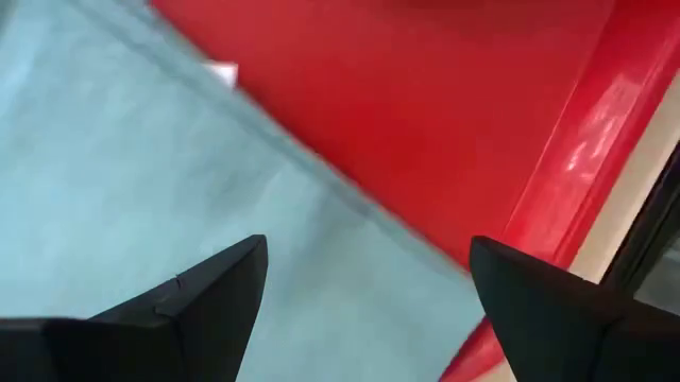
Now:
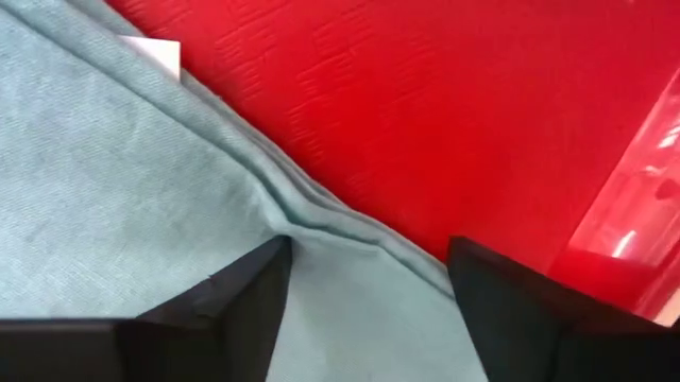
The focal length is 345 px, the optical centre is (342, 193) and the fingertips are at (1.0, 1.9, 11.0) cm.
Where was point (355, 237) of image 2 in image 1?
[349, 208]
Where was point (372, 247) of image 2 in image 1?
[361, 217]
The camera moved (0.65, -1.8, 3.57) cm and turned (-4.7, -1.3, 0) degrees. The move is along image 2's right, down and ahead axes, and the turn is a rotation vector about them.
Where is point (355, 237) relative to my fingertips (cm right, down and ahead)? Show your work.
Same point in image 1: (349, 208)
Lens distortion: small
Corrected for the turn = (349, 208) rotated by (4.7, 1.3, 0) degrees = (357, 180)
Disparity in y = 180 - 237 = -57 px
Pixels from centre = 180 - 193 = -13 px
Depth = (focal length * move down - pixels from centre * move ahead) / disparity = (345 * (-1.8) - (-13) * 3.57) / (-57) = (-621 - (-46.41)) / (-57) = -574.59 / (-57) = 10.1 cm
Right of the camera = (x - centre x) * depth / focal length = (355 - 342) * 10.1 / 345 = 0.4 cm
Down from the camera = (y - centre y) * depth / focal length = (237 - 193) * 10.1 / 345 = 1.3 cm
From the fingertips = (right, down, depth) - fingertips = (0.4, 1.3, 10.1) - (1.0, 1.9, 11.0) = (-0.6, -0.6, -0.9) cm
Would closing now pinch that exact spot? yes
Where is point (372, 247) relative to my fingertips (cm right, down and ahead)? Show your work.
Same point in image 1: (361, 217)
Lens distortion: small
Corrected for the turn = (361, 217) rotated by (4.7, 1.3, 0) degrees = (369, 189)
Disparity in y = 189 - 247 = -58 px
Pixels from centre = 189 - 193 = -4 px
Depth = (focal length * move down - pixels from centre * move ahead) / disparity = (345 * (-1.8) - (-4) * 3.57) / (-58) = (-621 - (-14.28)) / (-58) = -606.72 / (-58) = 10.5 cm
Right of the camera = (x - centre x) * depth / focal length = (372 - 342) * 10.5 / 345 = 0.9 cm
Down from the camera = (y - centre y) * depth / focal length = (247 - 193) * 10.5 / 345 = 1.6 cm
From the fingertips = (right, down, depth) - fingertips = (0.9, 1.6, 10.5) - (1.0, 1.9, 11.0) = (-0.1, -0.3, -0.5) cm
Would closing now pinch that exact spot? yes
